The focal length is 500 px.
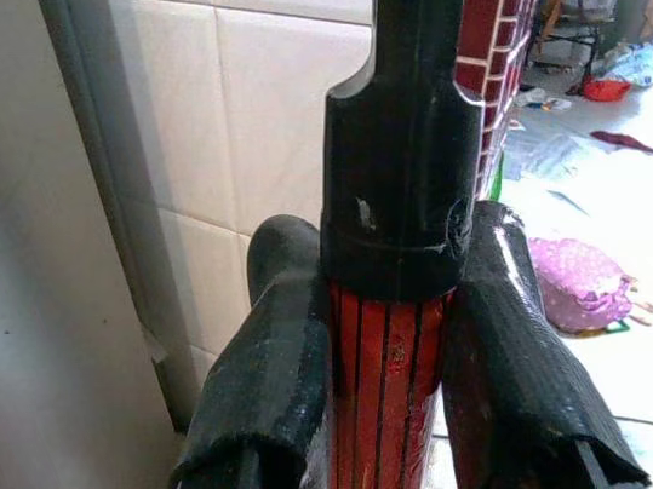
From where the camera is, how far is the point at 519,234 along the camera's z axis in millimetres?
92

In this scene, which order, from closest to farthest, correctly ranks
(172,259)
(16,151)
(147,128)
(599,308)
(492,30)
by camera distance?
(492,30) → (16,151) → (147,128) → (172,259) → (599,308)

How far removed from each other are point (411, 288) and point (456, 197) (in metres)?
0.01

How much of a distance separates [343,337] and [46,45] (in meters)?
0.43

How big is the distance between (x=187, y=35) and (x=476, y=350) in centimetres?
47.8

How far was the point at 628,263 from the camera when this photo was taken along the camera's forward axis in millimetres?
1311

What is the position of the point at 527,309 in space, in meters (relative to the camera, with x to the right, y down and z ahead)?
(0.029, 0.009, 0.070)

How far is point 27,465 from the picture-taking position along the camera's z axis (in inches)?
19.45

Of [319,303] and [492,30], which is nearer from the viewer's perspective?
[319,303]

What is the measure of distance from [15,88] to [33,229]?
4.60 inches

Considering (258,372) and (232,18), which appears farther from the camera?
(232,18)

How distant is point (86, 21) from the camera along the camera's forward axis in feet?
1.69

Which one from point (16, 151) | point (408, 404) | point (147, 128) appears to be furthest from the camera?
point (147, 128)

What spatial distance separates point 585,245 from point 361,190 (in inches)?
49.79

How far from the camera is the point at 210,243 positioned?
613mm

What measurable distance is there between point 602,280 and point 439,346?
1144 millimetres

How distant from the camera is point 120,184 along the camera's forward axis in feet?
2.07

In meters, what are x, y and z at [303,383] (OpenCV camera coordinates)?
(-0.003, 0.017, 0.061)

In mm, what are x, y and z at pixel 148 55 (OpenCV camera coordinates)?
(-179, -191, 501)

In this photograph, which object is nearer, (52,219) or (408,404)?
(408,404)

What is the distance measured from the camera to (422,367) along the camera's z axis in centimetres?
8.2

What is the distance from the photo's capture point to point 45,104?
1.375ft

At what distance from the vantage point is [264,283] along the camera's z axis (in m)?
0.09
